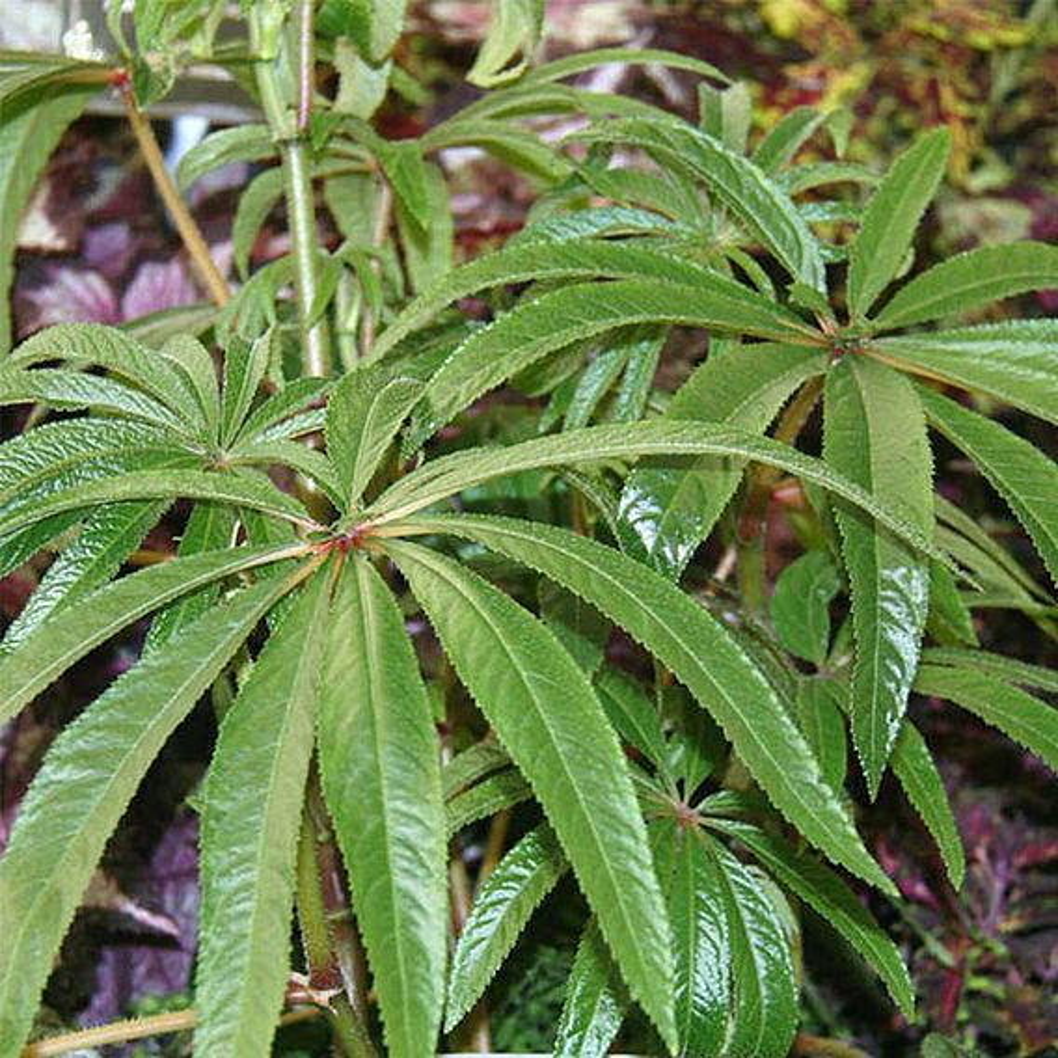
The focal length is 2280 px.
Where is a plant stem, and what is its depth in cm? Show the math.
Position in the image: (298, 183)
Opposite edges: (298, 4), (321, 377)
Size in the image = √((321 − 298)² + (377 − 4)²) = 374 px
Physical size ≈ 10.4 cm
Depth = focal length × physical size / size in the image = 2280 × 10.4 / 374 = 63.4 cm
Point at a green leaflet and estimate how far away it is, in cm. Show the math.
Position in the image: (624, 444)
Opposite edges: (351, 522), (949, 561)
Size in the image = √((949 − 351)² + (561 − 522)²) = 599 px
Physical size ≈ 12.5 cm
Depth = focal length × physical size / size in the image = 2280 × 12.5 / 599 = 47.6 cm
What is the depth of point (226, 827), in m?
0.434
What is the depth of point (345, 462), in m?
0.483
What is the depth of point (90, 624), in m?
0.459
